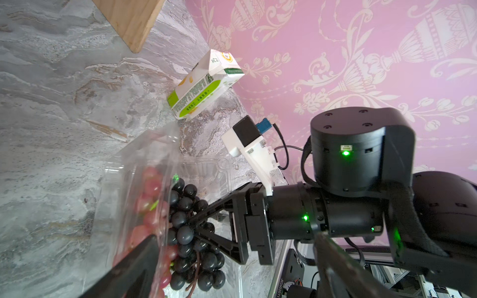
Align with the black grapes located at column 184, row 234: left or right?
left
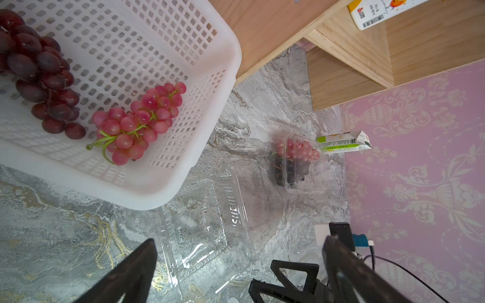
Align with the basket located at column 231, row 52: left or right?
left
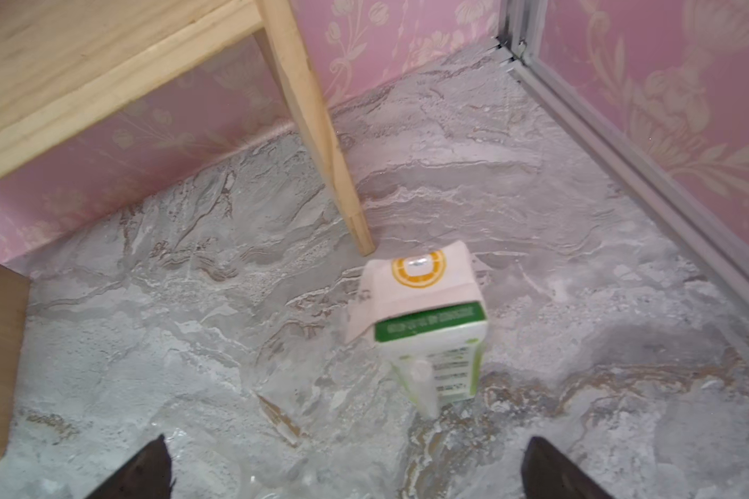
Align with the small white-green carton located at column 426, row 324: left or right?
right
